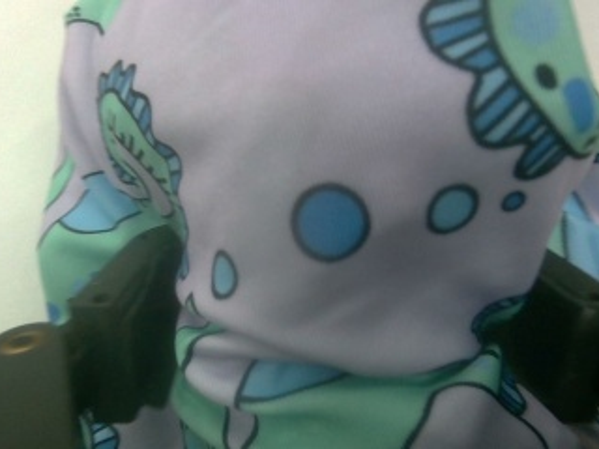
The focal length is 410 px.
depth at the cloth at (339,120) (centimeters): 5.0
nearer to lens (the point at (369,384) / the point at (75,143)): point at (369,384)
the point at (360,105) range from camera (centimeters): 4.9
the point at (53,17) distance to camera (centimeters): 18.6
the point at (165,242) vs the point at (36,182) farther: point at (36,182)
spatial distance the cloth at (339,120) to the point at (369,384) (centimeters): 4.1
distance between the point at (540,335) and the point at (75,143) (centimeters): 10.5
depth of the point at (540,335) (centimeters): 7.3
